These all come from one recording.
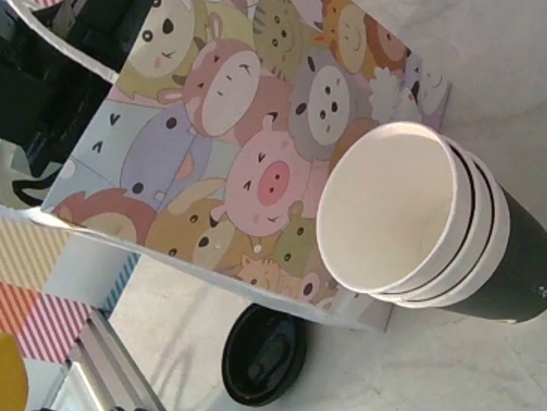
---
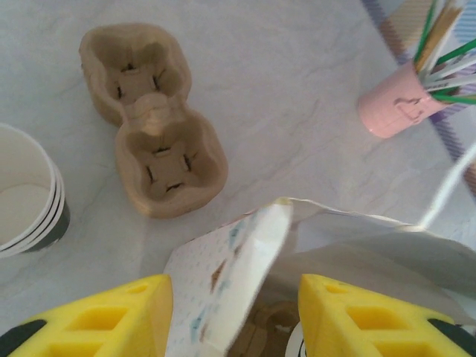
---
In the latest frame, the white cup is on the left.
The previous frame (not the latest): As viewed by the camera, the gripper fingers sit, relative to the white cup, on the left.
